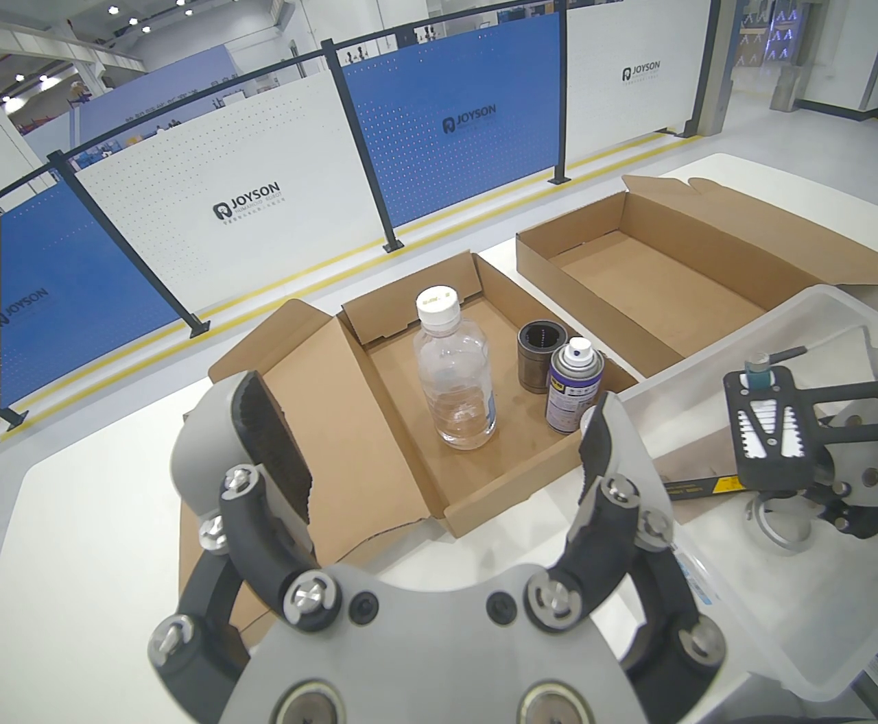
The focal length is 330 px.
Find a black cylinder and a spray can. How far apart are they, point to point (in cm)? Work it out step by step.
Black cylinder: pixel (540, 338), depth ≈ 36.3 cm
Spray can: pixel (577, 365), depth ≈ 27.5 cm
Gap across the image ≈ 3.3 cm
Depth gap = 36.3 - 27.5 = 8.8 cm
Total distance = sqrt(gap across the image^2 + depth gap^2) = sqrt(3.3^2 + 8.8^2) = 9.4 cm
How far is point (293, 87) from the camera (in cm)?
166.7
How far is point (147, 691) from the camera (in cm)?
26.1
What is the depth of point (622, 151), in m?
2.684
